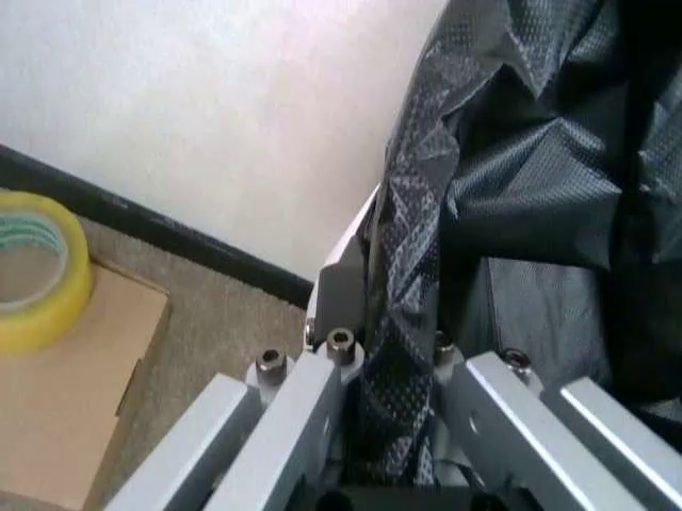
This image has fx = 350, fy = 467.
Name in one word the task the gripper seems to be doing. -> grasping
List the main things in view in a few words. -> tape roll, cardboard box, black bag, metal gripper, wall
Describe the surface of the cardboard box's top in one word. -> plain
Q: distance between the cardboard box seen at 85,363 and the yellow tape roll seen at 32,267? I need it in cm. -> About 10.1 cm
